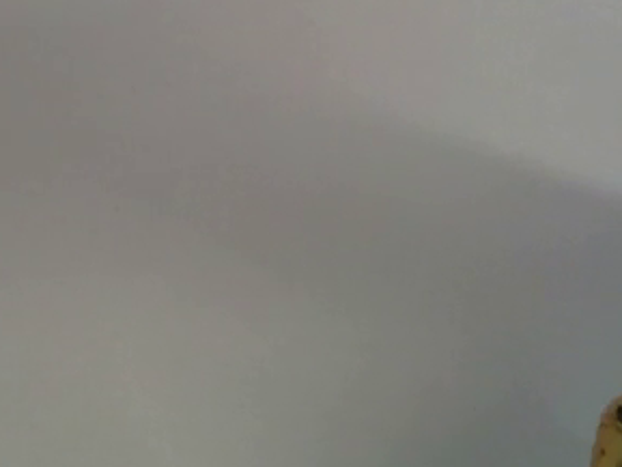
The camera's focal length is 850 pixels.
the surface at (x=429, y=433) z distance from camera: 9 inches
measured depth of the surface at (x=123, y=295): 8 inches
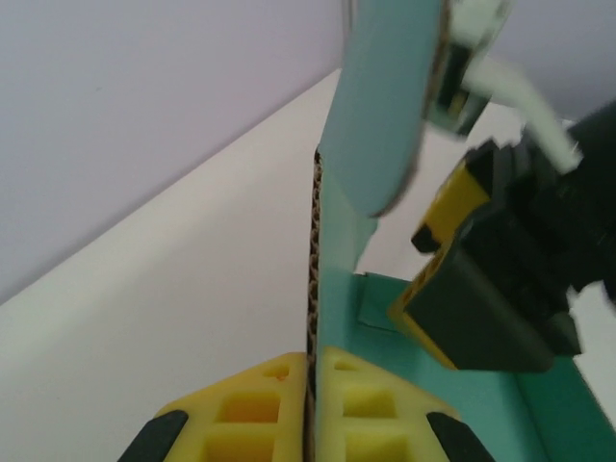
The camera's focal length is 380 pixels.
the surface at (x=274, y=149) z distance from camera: 24 inches
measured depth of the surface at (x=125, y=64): 18 inches
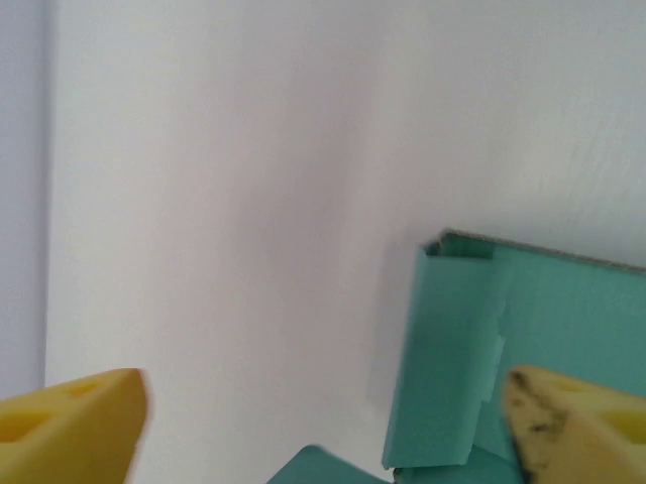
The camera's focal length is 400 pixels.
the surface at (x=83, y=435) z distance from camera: 3 inches
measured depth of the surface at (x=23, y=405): 3 inches
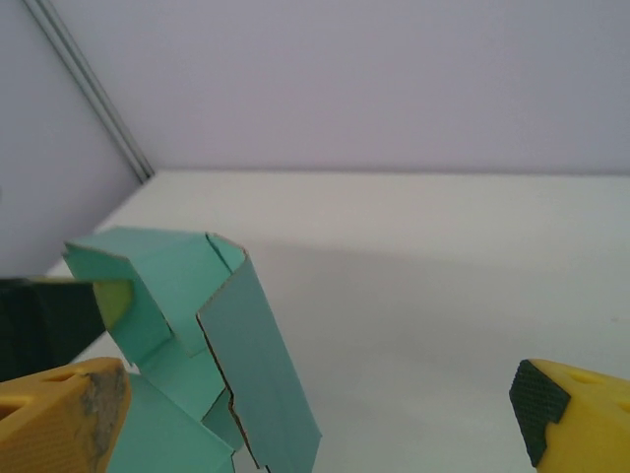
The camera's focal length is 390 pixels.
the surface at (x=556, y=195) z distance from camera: 20 inches
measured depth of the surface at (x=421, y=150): 23 inches
